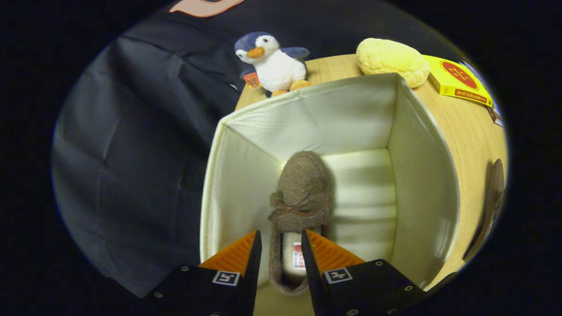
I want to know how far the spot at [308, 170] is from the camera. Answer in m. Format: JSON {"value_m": 0.205}
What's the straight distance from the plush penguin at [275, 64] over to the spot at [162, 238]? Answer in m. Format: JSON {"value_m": 0.778}
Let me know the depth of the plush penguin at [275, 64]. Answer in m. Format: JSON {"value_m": 0.298}
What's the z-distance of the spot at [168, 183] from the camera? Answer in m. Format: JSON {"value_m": 0.523}
